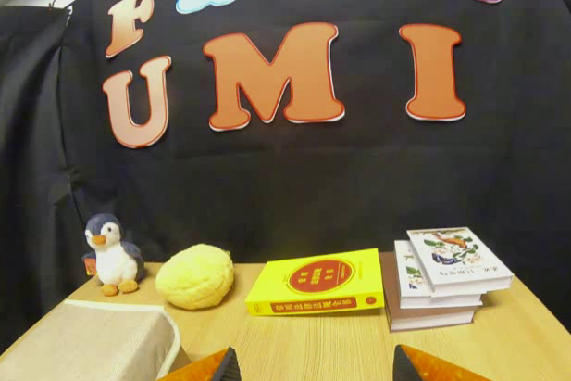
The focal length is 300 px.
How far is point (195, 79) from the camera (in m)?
0.719
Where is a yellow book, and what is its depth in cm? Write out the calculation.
Location: (317, 283)
Endpoints: (251, 289), (381, 277)
Span in pixels = sqrt((381 - 251)^2 + (289 - 277)^2) = 131 px
Real span ≈ 26.2 cm
Distance from the camera = focal length * real span / span in pixels = 300 * 26.2 / 131 = 60.0 cm
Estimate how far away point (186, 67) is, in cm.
70.6
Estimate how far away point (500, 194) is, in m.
0.753
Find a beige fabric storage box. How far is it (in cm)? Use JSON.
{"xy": [86, 364], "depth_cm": 21.8}
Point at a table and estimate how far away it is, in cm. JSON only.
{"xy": [322, 355], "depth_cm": 45.2}
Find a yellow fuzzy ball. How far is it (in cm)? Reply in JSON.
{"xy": [194, 276], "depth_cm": 56.5}
